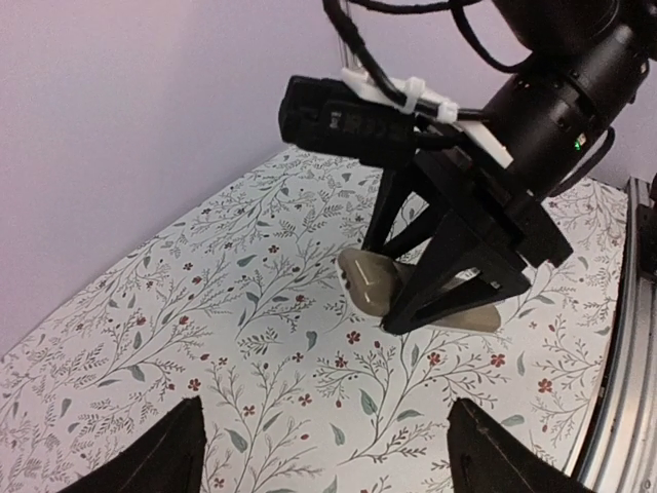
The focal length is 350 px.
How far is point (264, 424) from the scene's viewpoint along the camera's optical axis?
328mm

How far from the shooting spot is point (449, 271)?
5.86 inches

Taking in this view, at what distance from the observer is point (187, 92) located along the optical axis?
566mm

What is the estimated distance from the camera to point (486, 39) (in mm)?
602

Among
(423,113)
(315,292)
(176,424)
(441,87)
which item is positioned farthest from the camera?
(441,87)

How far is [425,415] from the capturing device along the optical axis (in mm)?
313

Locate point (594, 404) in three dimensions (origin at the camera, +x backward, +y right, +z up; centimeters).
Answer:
(-27.4, 29.1, -17.6)

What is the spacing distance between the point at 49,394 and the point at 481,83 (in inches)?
38.84

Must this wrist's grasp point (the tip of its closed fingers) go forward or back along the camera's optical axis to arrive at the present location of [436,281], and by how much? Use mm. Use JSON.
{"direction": "forward", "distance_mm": 60}

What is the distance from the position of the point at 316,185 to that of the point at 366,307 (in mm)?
491

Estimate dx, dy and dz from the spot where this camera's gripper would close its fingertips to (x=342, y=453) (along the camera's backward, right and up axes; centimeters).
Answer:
(-20.3, 1.6, -15.2)

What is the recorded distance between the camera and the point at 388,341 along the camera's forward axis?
15.15 inches

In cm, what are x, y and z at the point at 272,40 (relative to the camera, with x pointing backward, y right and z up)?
(-65.8, -11.3, 42.9)

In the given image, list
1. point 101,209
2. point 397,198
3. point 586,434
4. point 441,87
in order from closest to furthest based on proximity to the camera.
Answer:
point 397,198
point 586,434
point 101,209
point 441,87

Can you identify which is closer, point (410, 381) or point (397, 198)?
point (397, 198)

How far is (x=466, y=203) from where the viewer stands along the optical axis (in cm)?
13.7

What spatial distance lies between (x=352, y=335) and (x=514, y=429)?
211mm

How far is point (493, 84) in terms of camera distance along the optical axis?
65.3 cm

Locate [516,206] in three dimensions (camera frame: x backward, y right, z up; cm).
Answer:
(-12.1, 7.4, 1.3)

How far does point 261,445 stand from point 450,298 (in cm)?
25.8

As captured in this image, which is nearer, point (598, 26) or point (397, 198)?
point (598, 26)

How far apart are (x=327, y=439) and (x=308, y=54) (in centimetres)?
77.4

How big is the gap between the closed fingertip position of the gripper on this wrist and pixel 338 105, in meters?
0.10

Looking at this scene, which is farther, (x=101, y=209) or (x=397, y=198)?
(x=101, y=209)

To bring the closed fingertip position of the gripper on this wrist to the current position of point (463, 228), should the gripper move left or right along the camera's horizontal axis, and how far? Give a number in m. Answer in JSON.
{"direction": "right", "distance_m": 0.057}

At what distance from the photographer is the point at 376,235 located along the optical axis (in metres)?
0.20

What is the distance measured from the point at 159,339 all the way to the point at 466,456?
0.44m
